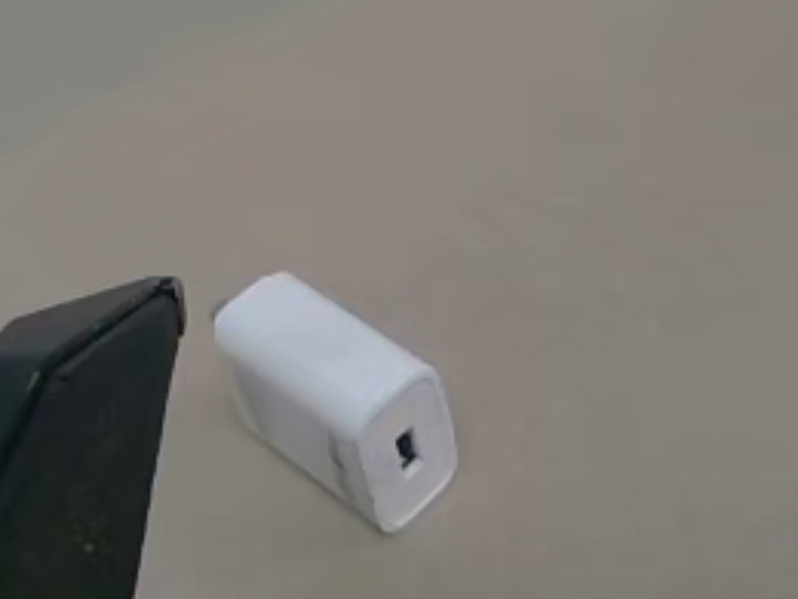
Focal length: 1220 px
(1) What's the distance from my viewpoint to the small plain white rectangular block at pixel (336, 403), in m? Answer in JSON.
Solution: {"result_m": 0.214}
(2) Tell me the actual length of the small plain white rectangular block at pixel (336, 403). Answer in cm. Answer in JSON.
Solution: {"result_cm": 5.4}
